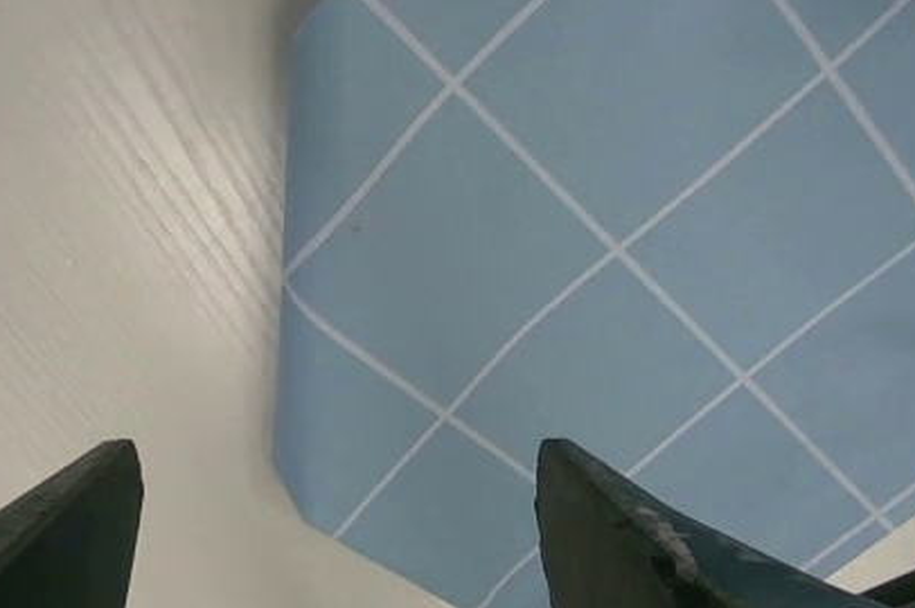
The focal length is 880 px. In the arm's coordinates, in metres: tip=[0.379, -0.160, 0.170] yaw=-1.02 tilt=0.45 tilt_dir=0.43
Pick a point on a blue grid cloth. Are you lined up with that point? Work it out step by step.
Blue grid cloth: pixel (672, 170)
Going straight down, the gripper lands at: (310, 202)
Offset right in the image ≈ 0.120 m
Offset up in the image ≈ 0.008 m
Image right, in the arm's axes = (cos(yaw), sin(yaw)) = (cos(-1.02), sin(-1.02)) = (0.523, -0.852)
Image up, in the arm's axes = (-sin(yaw), cos(yaw)) = (0.852, 0.523)
Move = offset right · image right + offset up · image up = 0.120 · (0.523, -0.852) + 0.008 · (0.852, 0.523) = (0.070, -0.098) m
Goal = tip + move = (0.379, -0.160) + (0.070, -0.098) = (0.449, -0.258) m
Length of the move = √(0.070² + (-0.098)²) = 0.120 m
Lined up (within 0.02 m)? 0.120 ≥ 0.02, so no
